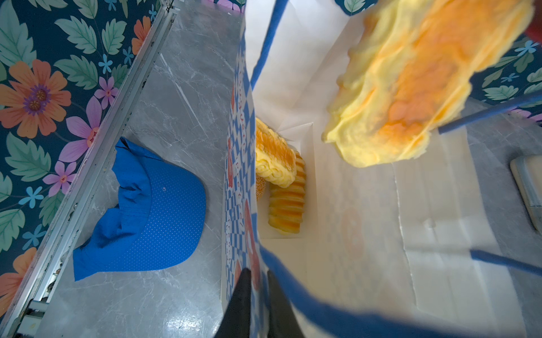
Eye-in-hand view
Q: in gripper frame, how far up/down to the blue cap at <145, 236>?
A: Down: 0.127 metres
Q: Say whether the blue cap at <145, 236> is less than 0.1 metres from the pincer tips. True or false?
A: False
